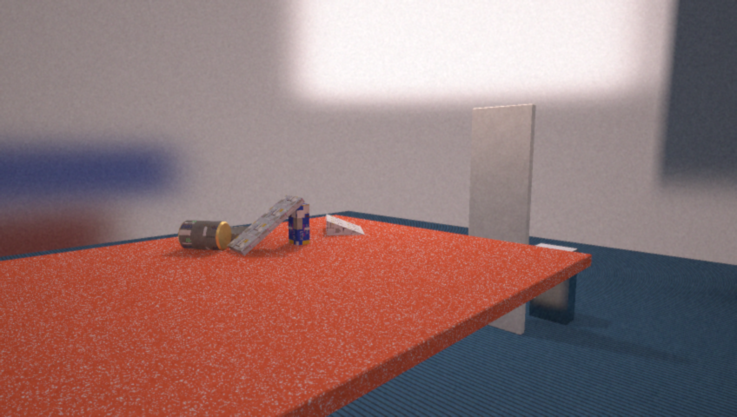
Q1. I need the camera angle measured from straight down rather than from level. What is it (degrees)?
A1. 82

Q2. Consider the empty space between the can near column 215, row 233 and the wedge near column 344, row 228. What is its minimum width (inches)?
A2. 11.3

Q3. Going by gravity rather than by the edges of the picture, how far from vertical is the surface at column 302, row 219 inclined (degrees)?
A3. 0

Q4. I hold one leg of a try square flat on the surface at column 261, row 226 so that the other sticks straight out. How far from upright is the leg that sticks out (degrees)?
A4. 35

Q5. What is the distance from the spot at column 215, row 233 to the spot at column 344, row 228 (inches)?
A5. 15.3

